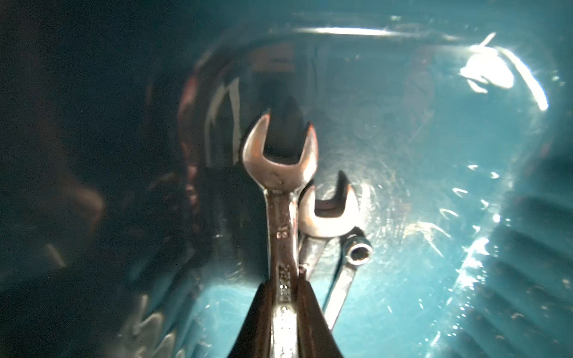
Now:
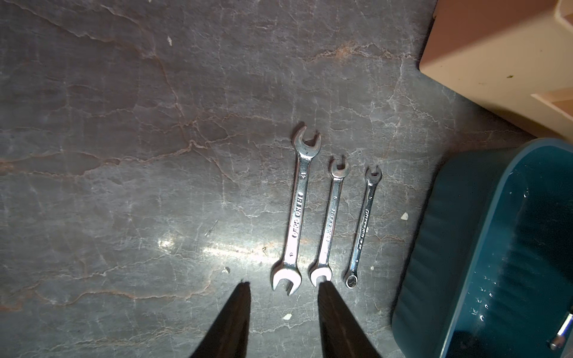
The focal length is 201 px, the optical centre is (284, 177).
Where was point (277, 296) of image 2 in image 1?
out of view
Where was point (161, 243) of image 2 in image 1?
out of view
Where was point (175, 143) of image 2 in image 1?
out of view
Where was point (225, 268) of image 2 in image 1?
out of view
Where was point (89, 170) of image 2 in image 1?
out of view
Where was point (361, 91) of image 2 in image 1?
out of view
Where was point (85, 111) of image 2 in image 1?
out of view
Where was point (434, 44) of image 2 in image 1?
out of view
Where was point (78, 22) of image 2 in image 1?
out of view
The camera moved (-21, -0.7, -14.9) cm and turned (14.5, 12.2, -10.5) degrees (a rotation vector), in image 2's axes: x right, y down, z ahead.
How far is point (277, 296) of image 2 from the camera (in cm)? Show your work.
Same point in image 1: out of view, so can't triangulate
Depth: about 20.0 cm
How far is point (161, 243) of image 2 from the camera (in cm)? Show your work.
Same point in image 1: out of view, so can't triangulate
Depth: about 17.0 cm
